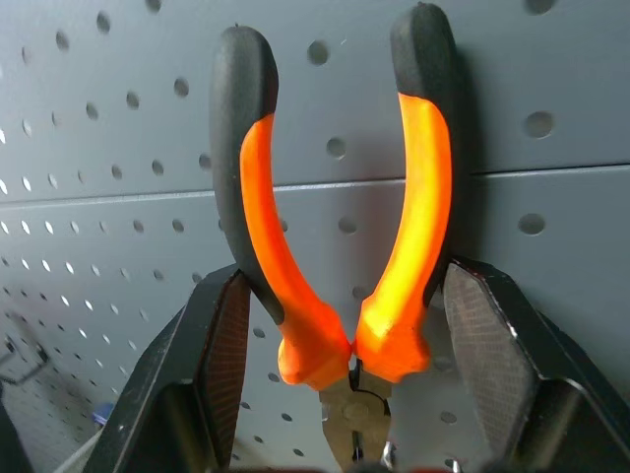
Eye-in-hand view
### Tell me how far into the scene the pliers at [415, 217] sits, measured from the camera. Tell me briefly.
8.3 cm or so.

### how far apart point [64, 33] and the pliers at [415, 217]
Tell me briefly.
Estimated: 13.8 cm.

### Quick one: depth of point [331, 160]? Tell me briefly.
Depth: 11.3 cm.

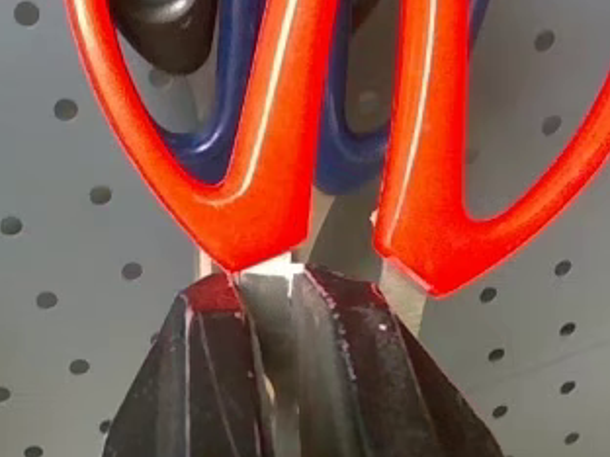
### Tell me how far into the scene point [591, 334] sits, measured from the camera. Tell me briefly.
25.8 cm or so.

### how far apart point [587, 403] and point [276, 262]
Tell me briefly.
Estimated: 21.1 cm.

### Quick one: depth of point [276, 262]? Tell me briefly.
Depth: 9.6 cm.

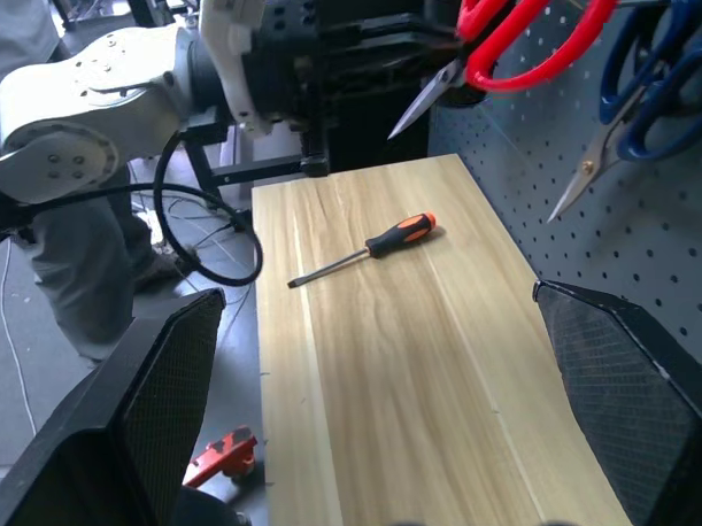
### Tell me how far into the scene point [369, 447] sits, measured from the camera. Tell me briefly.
35.9 cm or so.

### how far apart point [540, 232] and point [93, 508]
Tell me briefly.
Estimated: 45.3 cm.

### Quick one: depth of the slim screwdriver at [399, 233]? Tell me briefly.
Depth: 50.1 cm.

